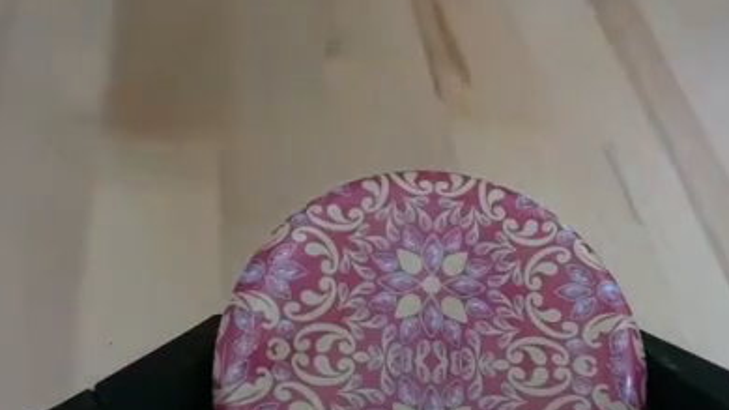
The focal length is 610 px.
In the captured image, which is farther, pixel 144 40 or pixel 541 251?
pixel 144 40

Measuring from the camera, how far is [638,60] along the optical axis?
29.9cm

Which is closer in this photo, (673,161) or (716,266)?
(716,266)

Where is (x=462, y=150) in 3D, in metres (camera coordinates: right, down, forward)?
(0.041, -0.022, 0.256)

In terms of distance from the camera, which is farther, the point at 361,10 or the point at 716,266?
the point at 361,10

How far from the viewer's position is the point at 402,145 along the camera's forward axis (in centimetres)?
25.4

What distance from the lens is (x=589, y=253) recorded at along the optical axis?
3.49 inches

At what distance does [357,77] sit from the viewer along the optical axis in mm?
274

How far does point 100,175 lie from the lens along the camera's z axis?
0.23 metres

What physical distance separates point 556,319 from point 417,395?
2.2cm

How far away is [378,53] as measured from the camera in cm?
28.5

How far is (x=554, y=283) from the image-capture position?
0.09 m

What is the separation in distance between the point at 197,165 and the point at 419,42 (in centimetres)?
12.2

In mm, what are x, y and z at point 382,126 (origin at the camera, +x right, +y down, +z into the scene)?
(7, -33, 259)

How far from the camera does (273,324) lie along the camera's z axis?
0.08m

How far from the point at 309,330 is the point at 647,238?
197 mm

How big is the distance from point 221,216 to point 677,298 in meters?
0.17

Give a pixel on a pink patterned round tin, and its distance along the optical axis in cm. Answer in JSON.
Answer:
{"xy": [430, 362], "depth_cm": 8.2}
